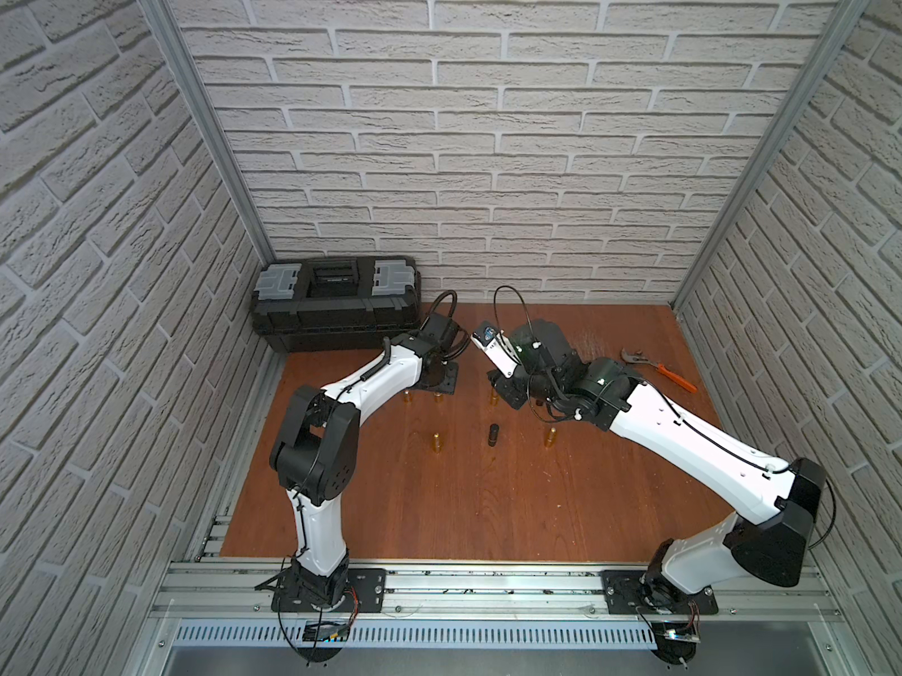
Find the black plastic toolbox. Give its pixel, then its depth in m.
(340, 302), 0.983 m
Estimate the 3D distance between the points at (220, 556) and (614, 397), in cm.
80.8
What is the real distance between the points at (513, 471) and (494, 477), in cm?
4.5
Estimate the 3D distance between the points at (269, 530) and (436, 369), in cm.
48.4
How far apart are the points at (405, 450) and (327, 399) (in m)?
0.446
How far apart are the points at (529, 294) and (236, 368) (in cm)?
82.8
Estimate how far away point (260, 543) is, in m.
0.814
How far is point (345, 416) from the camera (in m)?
0.500
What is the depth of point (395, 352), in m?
0.662
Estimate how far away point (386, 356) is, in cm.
62.7
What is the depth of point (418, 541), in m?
0.815
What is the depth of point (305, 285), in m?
1.017
